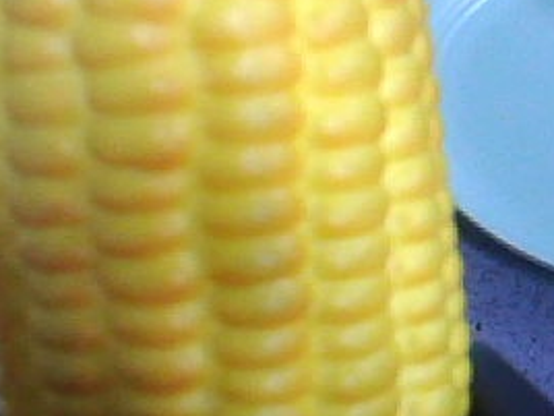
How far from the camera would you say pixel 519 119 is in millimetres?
406

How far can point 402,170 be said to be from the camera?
0.093 m

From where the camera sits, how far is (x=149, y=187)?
83 mm

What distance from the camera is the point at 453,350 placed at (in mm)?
101

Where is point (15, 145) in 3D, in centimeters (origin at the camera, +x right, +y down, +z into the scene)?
(-2.2, -0.5, 8.6)

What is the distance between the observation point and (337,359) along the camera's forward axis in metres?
0.090

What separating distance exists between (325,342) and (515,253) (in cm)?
30.1

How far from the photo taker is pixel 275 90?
0.274 ft

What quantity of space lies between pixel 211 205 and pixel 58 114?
15 mm

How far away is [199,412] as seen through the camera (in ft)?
0.288

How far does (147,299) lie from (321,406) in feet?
0.059

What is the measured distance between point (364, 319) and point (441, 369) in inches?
0.45

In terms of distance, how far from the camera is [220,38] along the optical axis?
3.21 inches

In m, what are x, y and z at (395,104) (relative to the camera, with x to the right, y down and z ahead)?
(0.011, -0.009, 0.092)

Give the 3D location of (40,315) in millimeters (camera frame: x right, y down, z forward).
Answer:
(-21, 10, 90)

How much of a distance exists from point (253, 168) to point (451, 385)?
3.1 centimetres

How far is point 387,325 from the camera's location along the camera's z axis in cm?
9.3

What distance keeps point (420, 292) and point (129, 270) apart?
28mm
